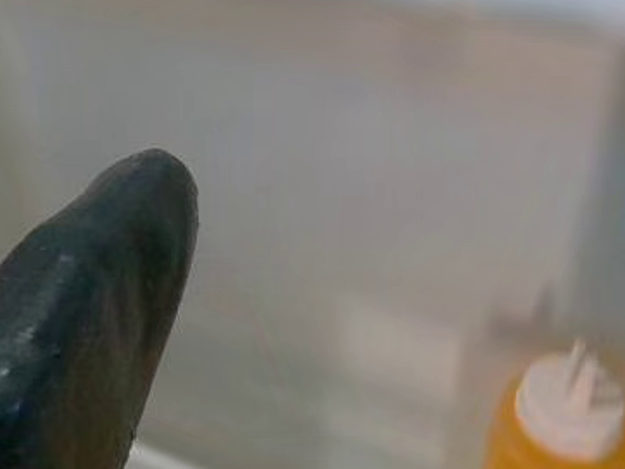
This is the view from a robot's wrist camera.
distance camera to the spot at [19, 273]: 0.069 m
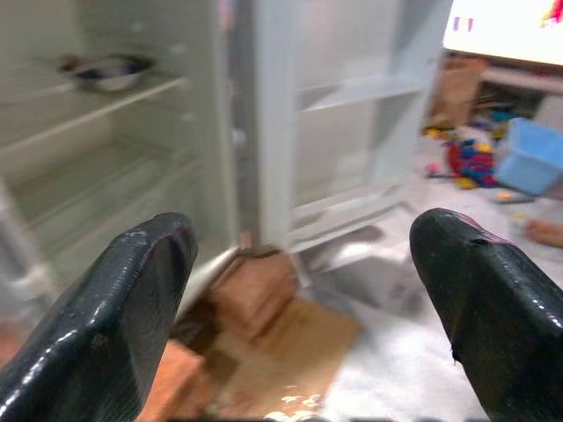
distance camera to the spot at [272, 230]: 0.837 m
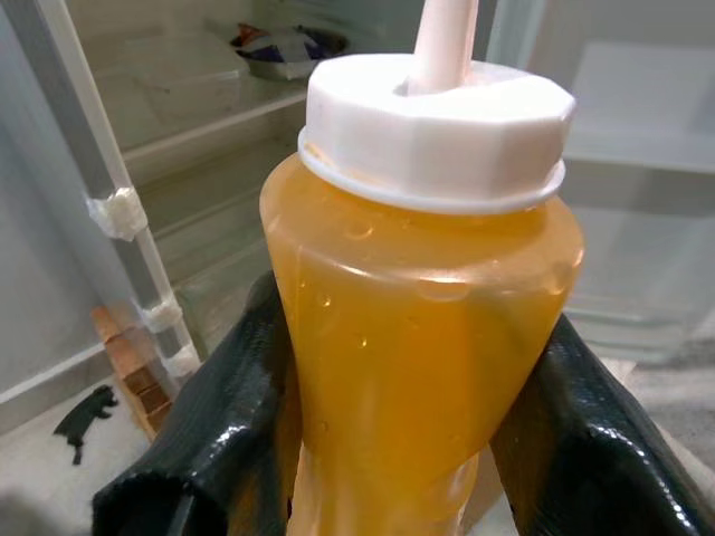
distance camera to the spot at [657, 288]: 0.824 m
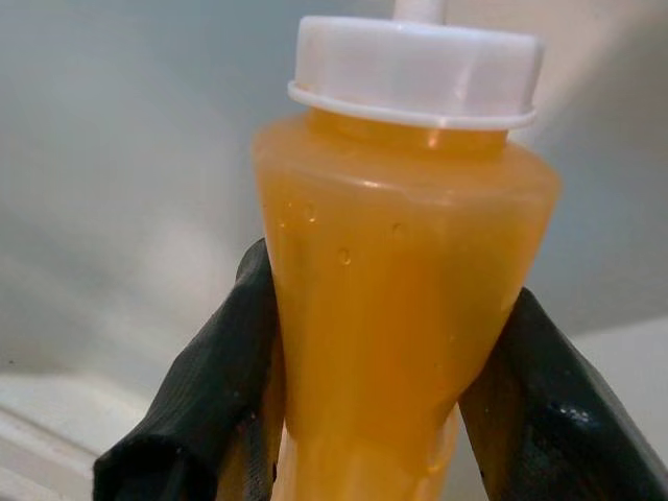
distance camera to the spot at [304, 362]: 0.067 m
